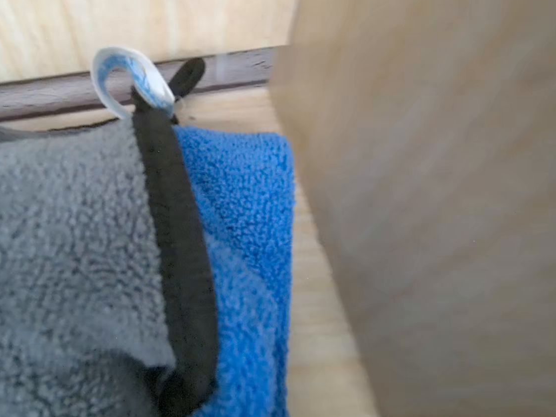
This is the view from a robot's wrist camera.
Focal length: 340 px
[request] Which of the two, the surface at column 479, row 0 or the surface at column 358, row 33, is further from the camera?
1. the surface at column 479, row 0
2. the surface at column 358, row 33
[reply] 2.
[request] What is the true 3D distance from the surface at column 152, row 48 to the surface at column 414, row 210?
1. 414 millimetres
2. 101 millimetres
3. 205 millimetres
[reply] 2.
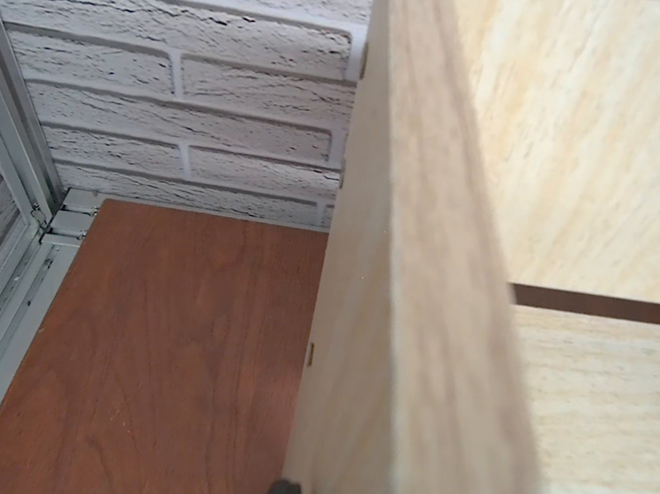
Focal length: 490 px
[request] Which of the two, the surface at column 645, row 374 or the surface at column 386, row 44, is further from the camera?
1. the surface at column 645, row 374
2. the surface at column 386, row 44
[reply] 1.
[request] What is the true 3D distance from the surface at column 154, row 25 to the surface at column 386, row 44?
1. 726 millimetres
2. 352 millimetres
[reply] 2.
